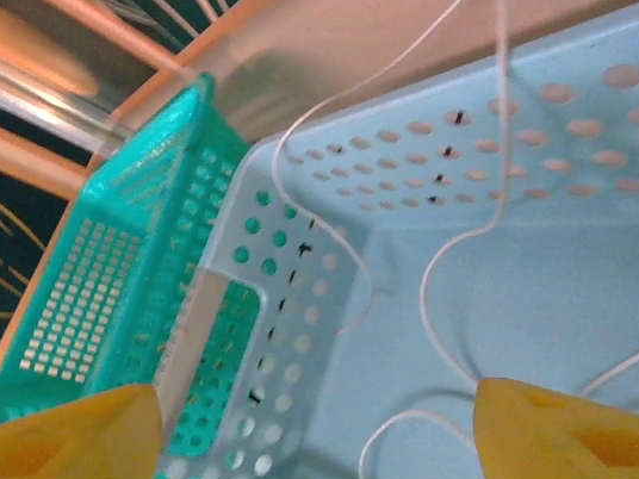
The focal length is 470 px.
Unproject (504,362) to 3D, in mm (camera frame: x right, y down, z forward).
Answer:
(67, 45, 173)

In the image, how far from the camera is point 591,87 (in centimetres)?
11.3

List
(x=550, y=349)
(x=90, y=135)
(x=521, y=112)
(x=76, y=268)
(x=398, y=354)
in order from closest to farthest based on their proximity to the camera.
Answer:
1. (x=521, y=112)
2. (x=550, y=349)
3. (x=398, y=354)
4. (x=76, y=268)
5. (x=90, y=135)

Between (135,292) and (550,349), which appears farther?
(135,292)

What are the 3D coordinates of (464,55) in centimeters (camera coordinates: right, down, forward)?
(7.0, -8.9, 22.8)

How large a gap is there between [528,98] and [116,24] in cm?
30.9

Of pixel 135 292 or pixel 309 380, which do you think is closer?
pixel 135 292

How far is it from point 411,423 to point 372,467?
0.027 m

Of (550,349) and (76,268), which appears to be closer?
(550,349)

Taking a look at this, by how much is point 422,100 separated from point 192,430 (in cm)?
16.7

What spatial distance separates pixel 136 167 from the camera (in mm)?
423

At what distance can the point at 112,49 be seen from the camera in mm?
372

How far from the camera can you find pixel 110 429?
0.074m

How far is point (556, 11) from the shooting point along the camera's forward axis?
185 millimetres

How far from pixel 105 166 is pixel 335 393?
0.340 m

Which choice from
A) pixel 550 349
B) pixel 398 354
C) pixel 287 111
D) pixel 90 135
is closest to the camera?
pixel 550 349

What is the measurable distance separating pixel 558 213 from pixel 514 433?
4.55 inches

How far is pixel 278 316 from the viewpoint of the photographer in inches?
9.10

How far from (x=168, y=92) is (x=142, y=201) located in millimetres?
137

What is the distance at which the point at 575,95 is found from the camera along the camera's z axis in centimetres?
11.7

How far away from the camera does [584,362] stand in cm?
15.3

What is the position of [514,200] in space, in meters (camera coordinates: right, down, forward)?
(0.072, -0.014, 0.176)

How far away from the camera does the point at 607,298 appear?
0.155 meters
